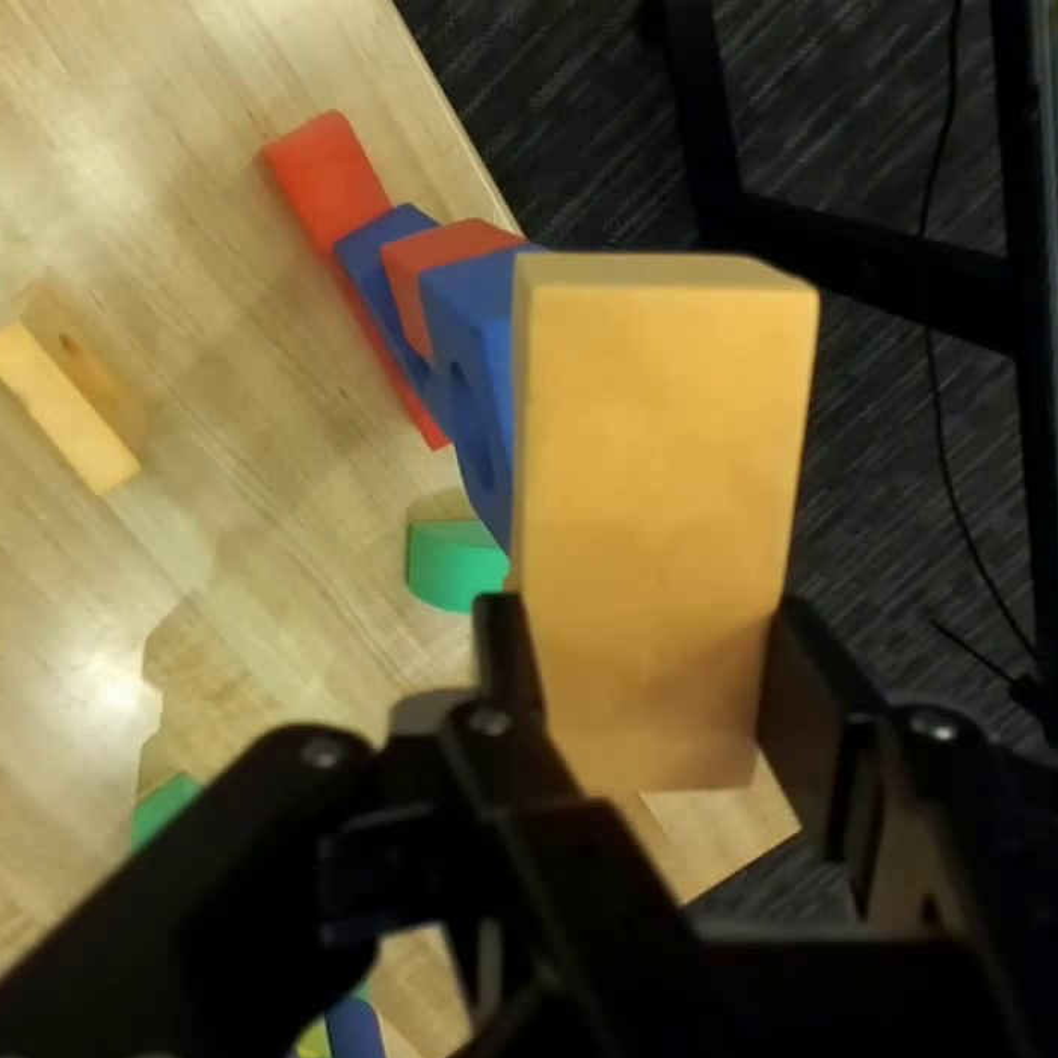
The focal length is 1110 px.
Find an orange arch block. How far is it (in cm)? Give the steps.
Position in the image: (663, 485)
Endpoints: (513, 528), (791, 533)
Apparent span = sqrt((791 - 513)^2 + (533 - 528)^2) = 278 px
Actual span ≈ 4.0 cm
Depth = focal length * actual span / apparent span = 1110 * 4.0 / 278 = 16.0 cm
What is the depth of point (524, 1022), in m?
0.084
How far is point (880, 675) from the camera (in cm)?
192.3
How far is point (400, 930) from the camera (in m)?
0.120
